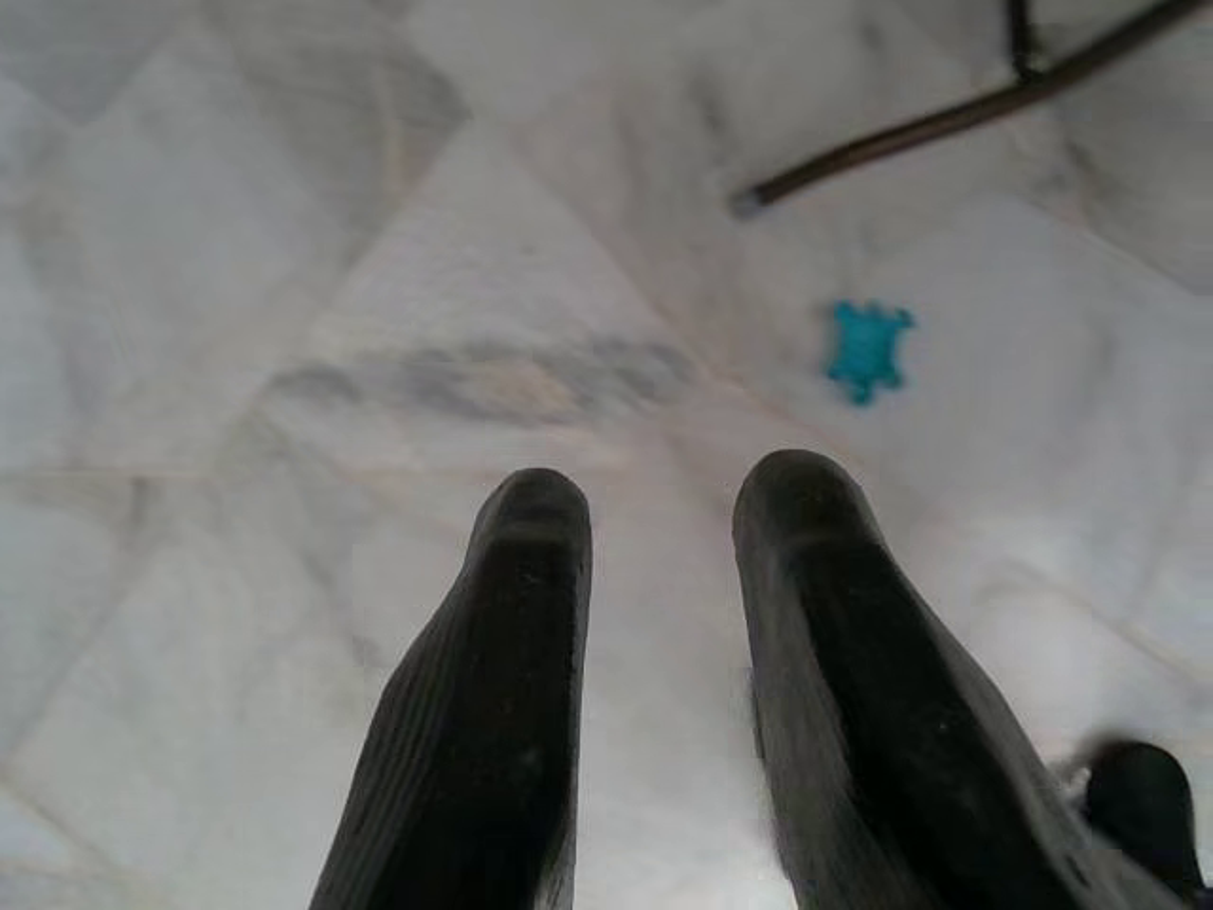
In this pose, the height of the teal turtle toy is 0.020 m.
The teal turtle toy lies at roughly 0.629 m from the camera.
